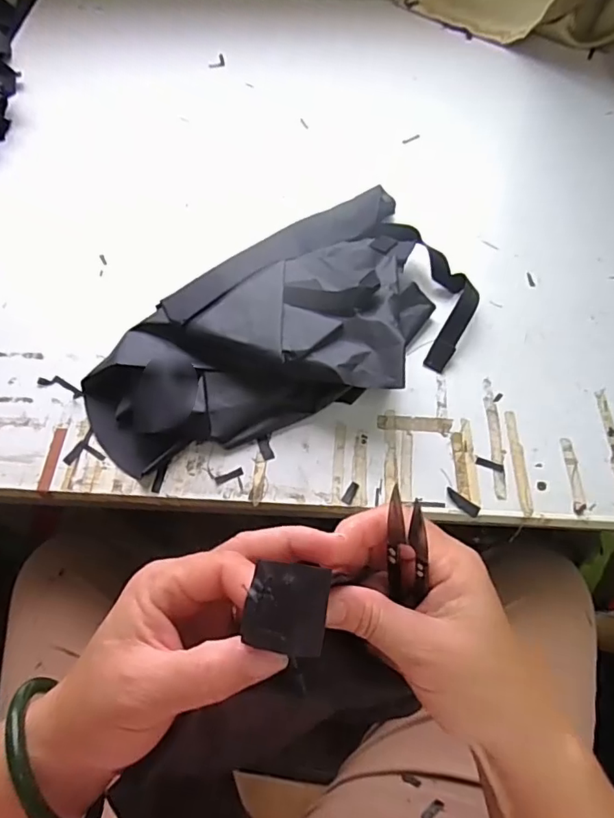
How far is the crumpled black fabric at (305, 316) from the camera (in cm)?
52.5
